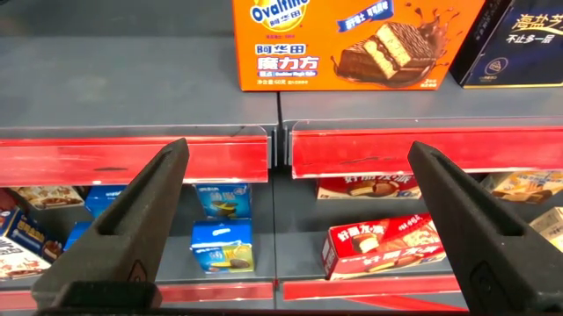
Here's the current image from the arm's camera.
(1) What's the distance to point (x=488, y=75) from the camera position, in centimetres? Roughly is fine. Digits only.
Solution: 25
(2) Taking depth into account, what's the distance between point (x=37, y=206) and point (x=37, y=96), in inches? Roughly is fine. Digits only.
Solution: 19
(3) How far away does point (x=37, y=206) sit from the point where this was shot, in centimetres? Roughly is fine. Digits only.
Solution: 60
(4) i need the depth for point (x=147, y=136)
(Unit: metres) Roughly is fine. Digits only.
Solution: 0.23
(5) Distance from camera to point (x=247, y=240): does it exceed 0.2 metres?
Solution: Yes
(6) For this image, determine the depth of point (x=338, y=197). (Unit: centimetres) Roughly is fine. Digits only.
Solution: 63
